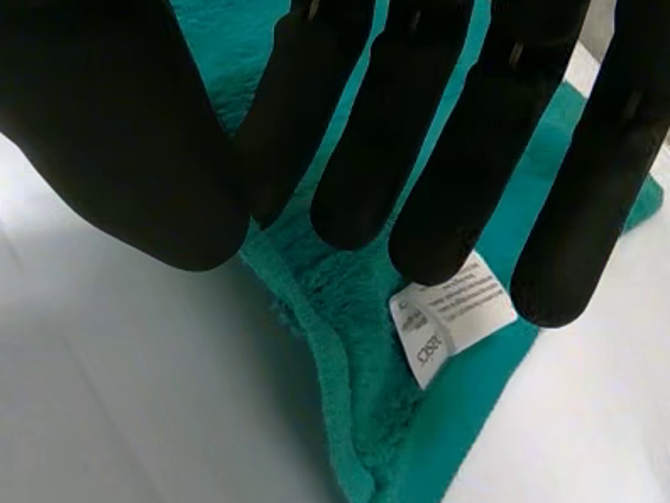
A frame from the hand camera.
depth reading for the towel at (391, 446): 0.150 m.
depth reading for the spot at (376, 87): 0.135 m.
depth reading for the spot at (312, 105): 0.134 m.
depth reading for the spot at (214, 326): 0.146 m.
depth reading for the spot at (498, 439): 0.180 m.
